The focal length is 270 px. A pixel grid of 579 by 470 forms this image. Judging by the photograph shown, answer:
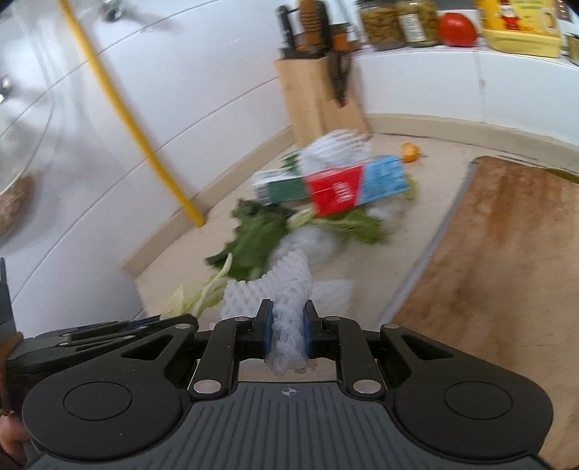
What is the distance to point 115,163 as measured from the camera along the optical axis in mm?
412

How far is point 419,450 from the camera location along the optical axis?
34 mm

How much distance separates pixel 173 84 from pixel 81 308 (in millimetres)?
491

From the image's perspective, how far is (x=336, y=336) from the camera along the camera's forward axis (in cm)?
9.1

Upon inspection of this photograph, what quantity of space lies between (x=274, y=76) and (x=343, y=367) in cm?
64.9

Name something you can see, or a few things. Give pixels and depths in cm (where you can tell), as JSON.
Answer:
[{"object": "wooden cutting board", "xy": [507, 260], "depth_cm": 19.2}, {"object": "small orange peel", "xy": [411, 152], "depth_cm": 38.1}, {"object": "white foam fruit net", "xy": [286, 289]}]

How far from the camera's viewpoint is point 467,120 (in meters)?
0.348

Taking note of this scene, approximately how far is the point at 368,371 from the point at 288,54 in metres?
0.503

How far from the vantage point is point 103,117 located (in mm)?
364

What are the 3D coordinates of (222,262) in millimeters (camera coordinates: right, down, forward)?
(-98, 28, 392)

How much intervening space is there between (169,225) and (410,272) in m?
0.445

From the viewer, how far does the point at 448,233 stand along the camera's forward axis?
0.802 feet

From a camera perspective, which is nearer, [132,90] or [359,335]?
[359,335]

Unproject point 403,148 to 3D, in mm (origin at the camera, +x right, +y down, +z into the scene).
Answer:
(187, -157, 396)

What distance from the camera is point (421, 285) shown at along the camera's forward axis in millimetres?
221

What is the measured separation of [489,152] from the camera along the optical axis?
33.0 cm

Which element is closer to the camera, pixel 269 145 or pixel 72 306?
pixel 72 306
